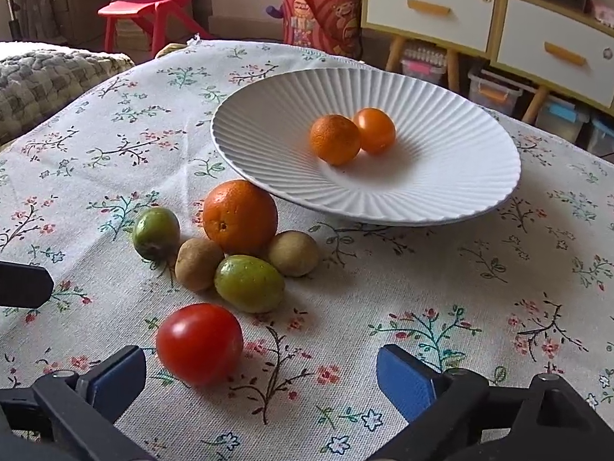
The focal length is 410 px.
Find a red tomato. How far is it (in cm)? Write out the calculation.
Pixel: (201, 344)
Edge pixels: (169, 372), (232, 314)
Apparent size = √((232 − 169)² + (372 − 314)²) = 86 px
Physical size ≈ 3.6 cm
Distance = focal length × physical size / apparent size = 410 × 3.6 / 86 = 17.2 cm
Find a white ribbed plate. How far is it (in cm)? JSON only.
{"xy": [265, 128], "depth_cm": 28.7}
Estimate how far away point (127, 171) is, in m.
0.291
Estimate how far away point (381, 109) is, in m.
0.314
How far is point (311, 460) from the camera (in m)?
0.149
